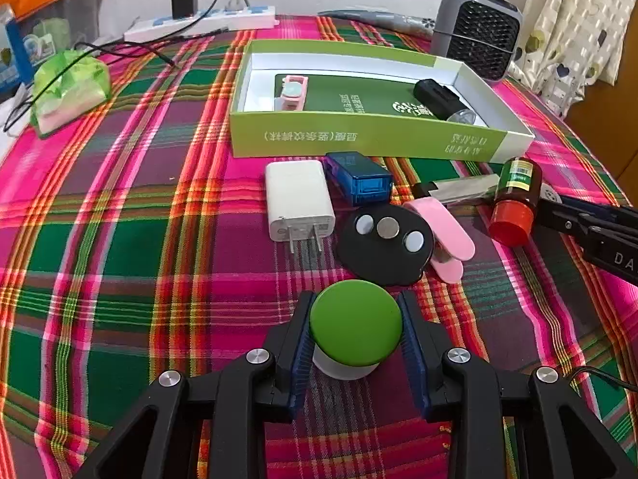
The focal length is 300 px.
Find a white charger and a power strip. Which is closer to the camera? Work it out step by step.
White charger: pixel (297, 198), depth ~ 14.3 cm
Power strip: pixel (201, 26), depth ~ 33.4 cm
Depths: 14.3 < 33.4
Closer: white charger
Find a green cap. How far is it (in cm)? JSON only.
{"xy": [355, 321], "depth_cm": 10.0}
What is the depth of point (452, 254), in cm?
13.6
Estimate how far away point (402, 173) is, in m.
0.199
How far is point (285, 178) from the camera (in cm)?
15.0
